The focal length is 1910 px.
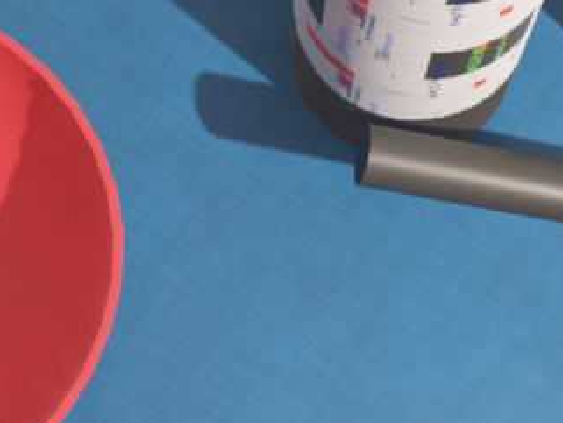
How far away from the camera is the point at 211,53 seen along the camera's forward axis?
2.451 feet

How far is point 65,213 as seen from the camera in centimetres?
69.7

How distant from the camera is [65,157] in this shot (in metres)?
0.692

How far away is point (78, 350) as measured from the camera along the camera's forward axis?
673mm

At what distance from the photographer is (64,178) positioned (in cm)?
69.6
